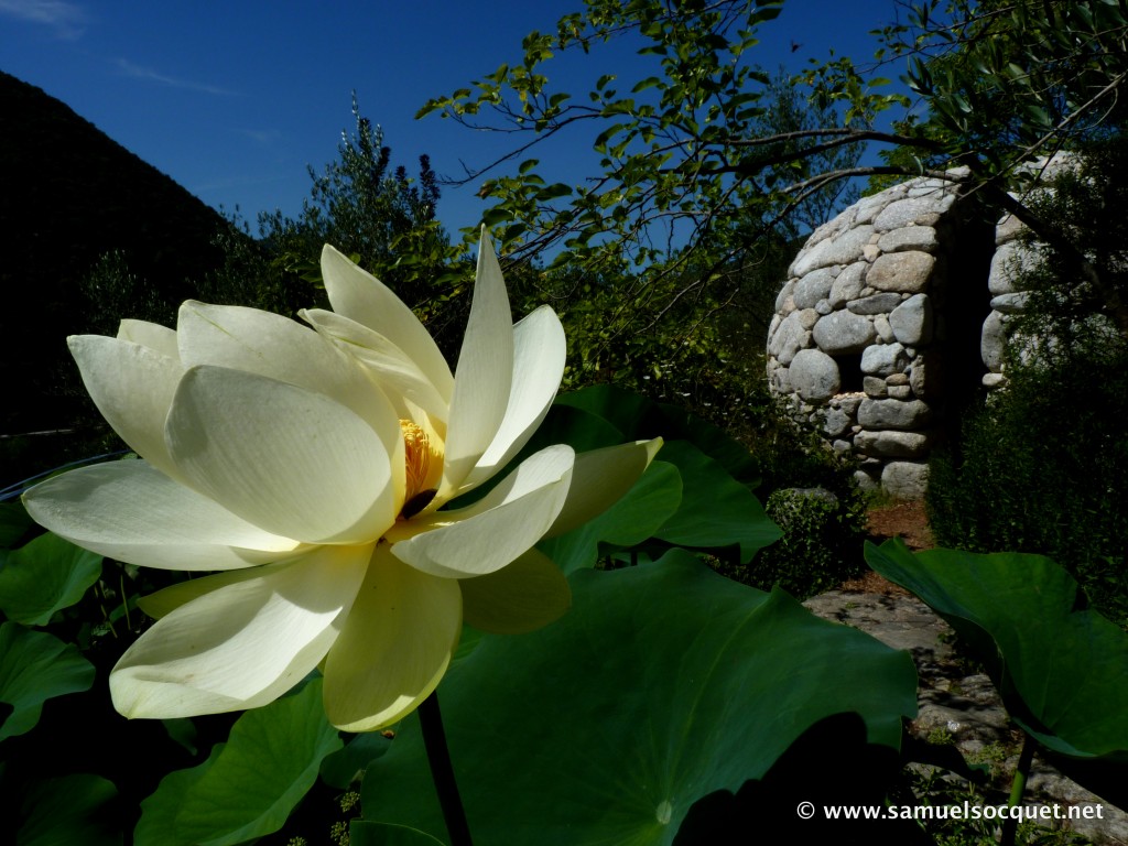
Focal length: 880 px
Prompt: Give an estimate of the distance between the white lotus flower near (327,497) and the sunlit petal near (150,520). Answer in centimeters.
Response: ~6.7 cm

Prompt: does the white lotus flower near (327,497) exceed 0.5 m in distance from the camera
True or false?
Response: false

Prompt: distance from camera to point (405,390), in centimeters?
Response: ~32.2 cm

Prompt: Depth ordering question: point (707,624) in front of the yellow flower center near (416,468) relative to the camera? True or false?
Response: false

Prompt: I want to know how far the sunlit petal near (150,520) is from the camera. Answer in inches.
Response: ~11.4 in

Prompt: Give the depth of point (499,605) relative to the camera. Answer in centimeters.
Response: ~28.3 cm

